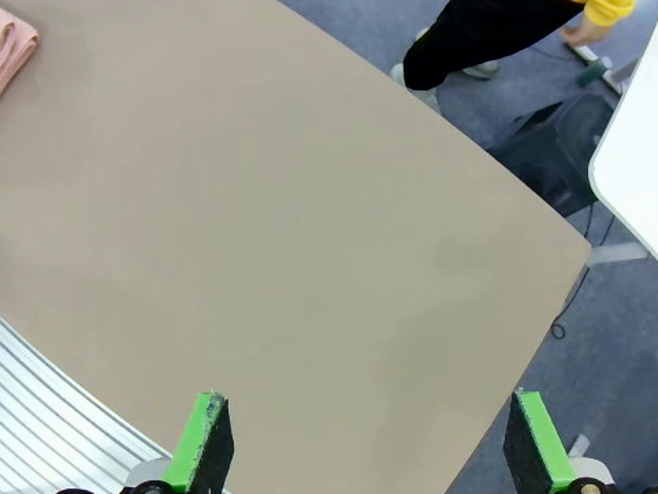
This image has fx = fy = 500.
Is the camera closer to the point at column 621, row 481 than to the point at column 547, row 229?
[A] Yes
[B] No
B
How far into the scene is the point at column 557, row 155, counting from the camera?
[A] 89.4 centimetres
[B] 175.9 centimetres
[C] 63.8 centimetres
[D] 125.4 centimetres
D
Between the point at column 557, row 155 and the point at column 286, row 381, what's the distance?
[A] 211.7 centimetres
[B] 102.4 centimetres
B
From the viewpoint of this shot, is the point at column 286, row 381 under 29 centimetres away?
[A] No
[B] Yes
A
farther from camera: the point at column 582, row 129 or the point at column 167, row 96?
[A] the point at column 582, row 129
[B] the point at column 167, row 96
A
